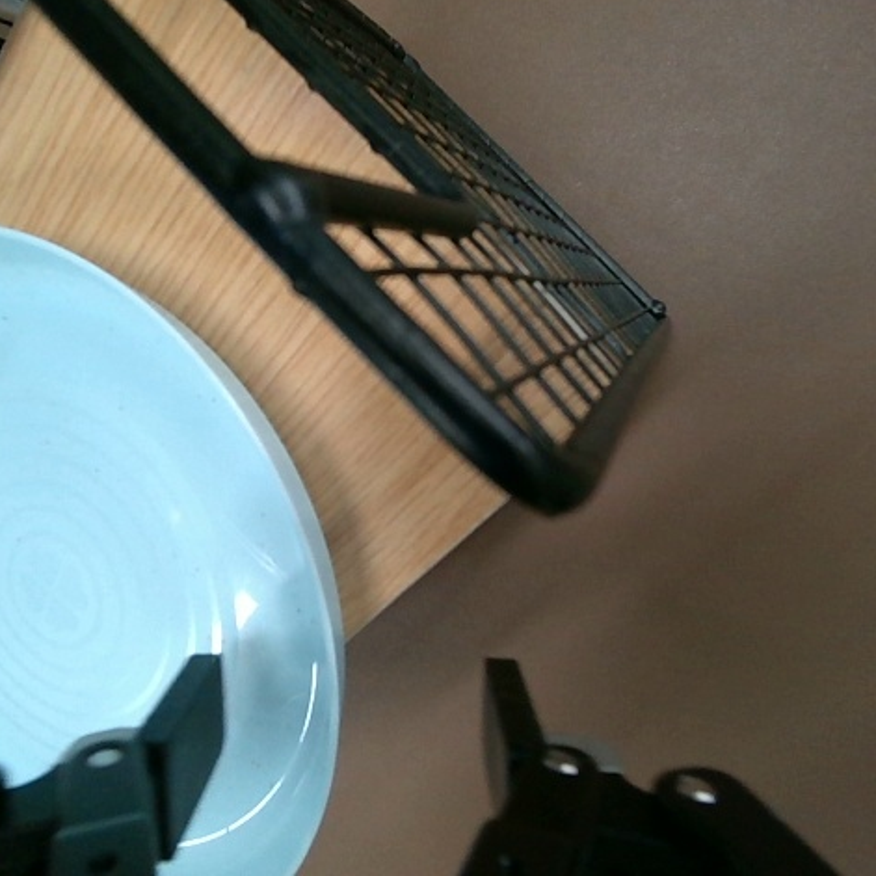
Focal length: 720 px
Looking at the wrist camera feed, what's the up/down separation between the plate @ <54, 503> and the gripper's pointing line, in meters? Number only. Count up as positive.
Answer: +0.039
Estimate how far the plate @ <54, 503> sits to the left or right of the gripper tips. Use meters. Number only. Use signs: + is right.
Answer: -0.078
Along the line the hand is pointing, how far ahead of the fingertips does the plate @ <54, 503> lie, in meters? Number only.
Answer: 0.023
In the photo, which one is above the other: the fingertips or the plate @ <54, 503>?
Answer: the plate @ <54, 503>
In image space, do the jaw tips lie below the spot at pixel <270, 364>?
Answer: yes
